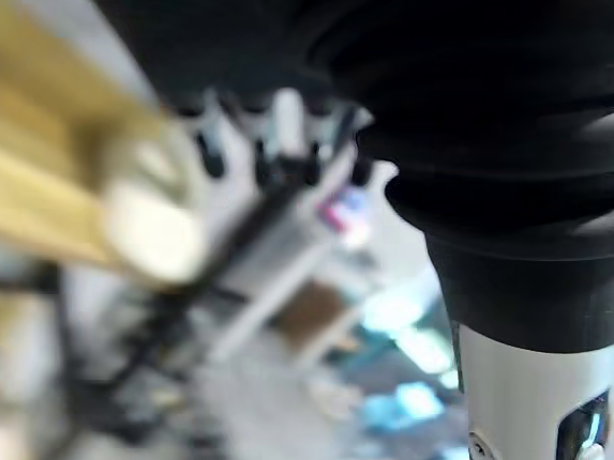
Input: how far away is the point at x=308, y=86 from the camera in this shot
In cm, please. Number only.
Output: 10.0
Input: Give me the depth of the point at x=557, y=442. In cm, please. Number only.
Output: 8.8
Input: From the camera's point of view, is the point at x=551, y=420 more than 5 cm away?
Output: Yes
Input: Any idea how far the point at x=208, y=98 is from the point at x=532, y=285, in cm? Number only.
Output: 10.0
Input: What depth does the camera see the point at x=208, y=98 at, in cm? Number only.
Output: 10.5
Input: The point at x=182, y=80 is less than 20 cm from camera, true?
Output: Yes
